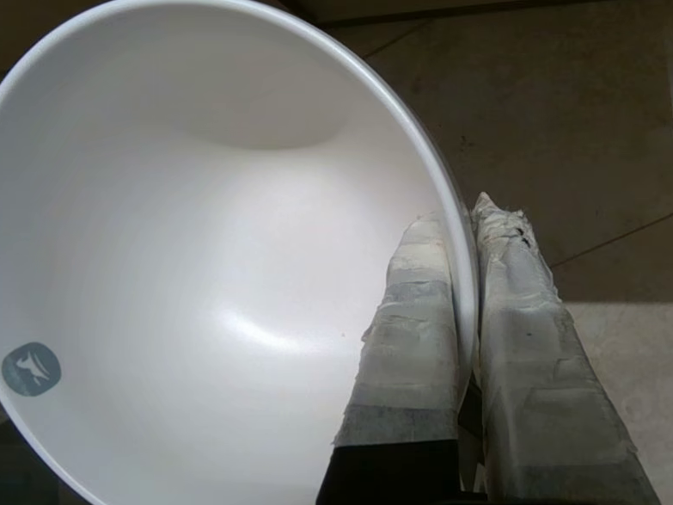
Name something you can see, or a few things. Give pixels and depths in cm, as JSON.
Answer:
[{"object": "floor", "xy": [595, 115], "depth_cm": 60.5}]

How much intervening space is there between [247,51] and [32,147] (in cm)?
5.3

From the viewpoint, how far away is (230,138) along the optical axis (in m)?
0.157

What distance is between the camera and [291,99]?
142mm

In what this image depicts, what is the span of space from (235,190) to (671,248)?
586 millimetres

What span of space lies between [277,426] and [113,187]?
0.255ft

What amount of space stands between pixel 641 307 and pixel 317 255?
1.874ft

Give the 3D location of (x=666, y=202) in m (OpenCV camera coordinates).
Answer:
(0.375, -0.057, 0.584)

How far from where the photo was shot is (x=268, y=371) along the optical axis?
16.8cm

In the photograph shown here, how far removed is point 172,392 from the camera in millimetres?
162

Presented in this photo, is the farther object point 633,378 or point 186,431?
point 633,378

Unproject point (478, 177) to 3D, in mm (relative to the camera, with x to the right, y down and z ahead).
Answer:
(174, -92, 666)

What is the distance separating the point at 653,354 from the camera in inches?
23.78

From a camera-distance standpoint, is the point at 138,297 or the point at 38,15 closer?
the point at 138,297

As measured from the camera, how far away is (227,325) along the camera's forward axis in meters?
0.172

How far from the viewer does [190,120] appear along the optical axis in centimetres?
15.1

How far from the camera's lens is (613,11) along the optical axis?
58.8cm
